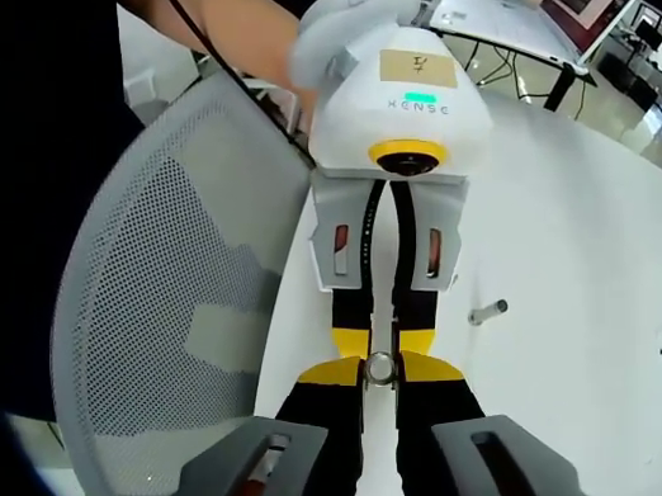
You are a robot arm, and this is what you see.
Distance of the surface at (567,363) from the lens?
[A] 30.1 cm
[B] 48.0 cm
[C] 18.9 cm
[C] 18.9 cm
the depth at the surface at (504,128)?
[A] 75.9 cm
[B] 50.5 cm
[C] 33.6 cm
[C] 33.6 cm
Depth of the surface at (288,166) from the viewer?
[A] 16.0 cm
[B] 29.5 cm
[B] 29.5 cm
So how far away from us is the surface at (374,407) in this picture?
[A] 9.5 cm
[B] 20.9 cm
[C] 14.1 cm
[B] 20.9 cm
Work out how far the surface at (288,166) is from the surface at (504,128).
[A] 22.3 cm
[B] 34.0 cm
[B] 34.0 cm
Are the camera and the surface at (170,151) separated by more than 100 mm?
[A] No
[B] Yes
[B] Yes
